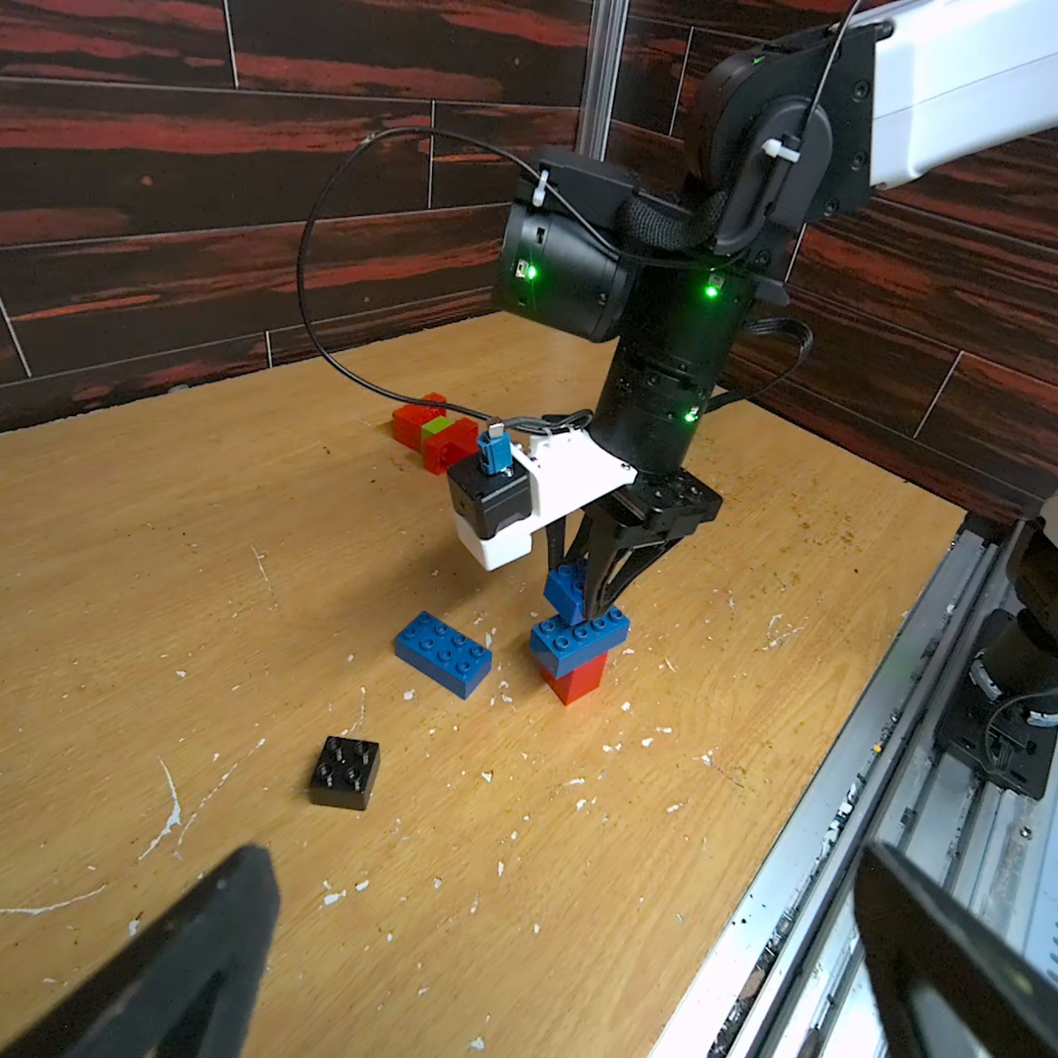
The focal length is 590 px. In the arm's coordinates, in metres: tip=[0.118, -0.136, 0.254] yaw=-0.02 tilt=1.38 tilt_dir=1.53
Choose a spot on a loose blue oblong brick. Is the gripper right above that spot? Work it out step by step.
Loose blue oblong brick: pixel (443, 653)
Going straight down, the gripper lands: below the image
Error right in the image ~ -0.044 m
Error up in the image ~ 0.233 m
Image right, in the arm's axes = (cos(yaw), sin(yaw)) = (cos(-0.02), sin(-0.02)) = (1.000, -0.020)
Image up, in the arm's axes = (-sin(yaw), cos(yaw)) = (0.020, 1.000)
Move = error right * image right + error up * image up = -0.044 * (1.000, -0.020) + 0.233 * (0.020, 1.000) = (-0.039, 0.234) m
Goal = tip + move = (0.118, -0.136) + (-0.039, 0.234) = (0.079, 0.098) m
Distance to move = sqrt((-0.039)**2 + 0.234**2) = 0.237 m
Lined up (within 0.02 m)? 0.237 >= 0.02, so no
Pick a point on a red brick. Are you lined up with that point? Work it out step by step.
Red brick: pixel (574, 679)
Going straight down, the gripper lands: below the image
Error right in the image ~ 0.048 m
Error up in the image ~ 0.219 m
Image right, in the arm's axes = (cos(yaw), sin(yaw)) = (cos(-0.02), sin(-0.02)) = (1.000, -0.020)
Image up, in the arm's axes = (-sin(yaw), cos(yaw)) = (0.020, 1.000)
Move = error right * image right + error up * image up = 0.048 * (1.000, -0.020) + 0.219 * (0.020, 1.000) = (0.052, 0.218) m
Goal = tip + move = (0.118, -0.136) + (0.052, 0.218) = (0.170, 0.082) m
Distance to move = sqrt(0.052**2 + 0.218**2) = 0.224 m
Lined up (within 0.02 m)? 0.224 >= 0.02, so no
